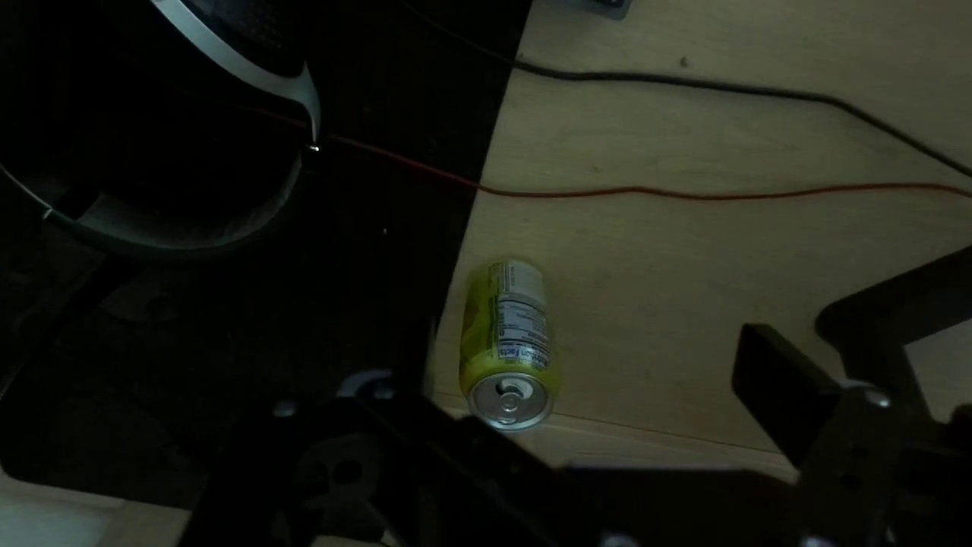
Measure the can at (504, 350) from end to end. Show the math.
Real size ≈ 12.7 cm
Opposite edges: (491, 263), (516, 432)
Size in pixels = √((516 − 491)² + (432 − 263)²) = 171 px
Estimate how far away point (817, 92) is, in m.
0.353
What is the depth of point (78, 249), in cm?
41.9
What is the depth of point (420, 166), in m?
0.391
